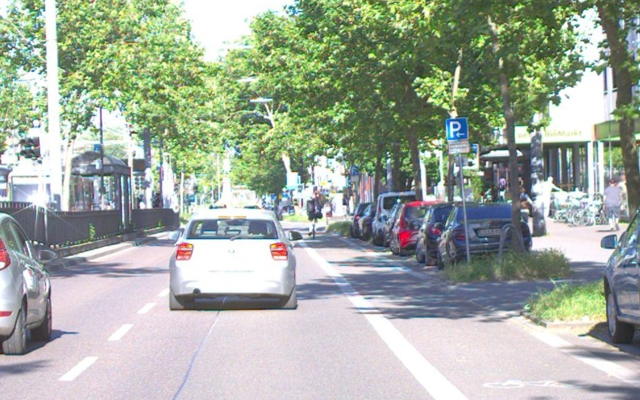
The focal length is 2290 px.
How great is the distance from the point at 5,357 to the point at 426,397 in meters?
5.80

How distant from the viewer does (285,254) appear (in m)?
30.7

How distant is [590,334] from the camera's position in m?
25.5

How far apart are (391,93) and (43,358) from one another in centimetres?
4229

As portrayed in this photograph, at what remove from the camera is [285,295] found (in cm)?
3125

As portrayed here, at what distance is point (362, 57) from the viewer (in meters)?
65.2

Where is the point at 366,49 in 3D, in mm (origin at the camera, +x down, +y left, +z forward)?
(-4395, -1357, 67147)

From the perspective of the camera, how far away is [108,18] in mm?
71839

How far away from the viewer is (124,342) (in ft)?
79.9

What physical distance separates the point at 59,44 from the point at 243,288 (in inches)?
1745

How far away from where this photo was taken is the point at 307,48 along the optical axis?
65578 mm

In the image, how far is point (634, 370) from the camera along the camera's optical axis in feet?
66.8

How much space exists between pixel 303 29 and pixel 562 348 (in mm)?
44212

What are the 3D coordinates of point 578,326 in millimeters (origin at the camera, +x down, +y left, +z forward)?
(1458, -3001, 26516)

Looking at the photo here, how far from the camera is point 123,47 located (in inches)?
2804

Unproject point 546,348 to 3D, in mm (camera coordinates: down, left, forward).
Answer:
(1518, -2335, 23522)
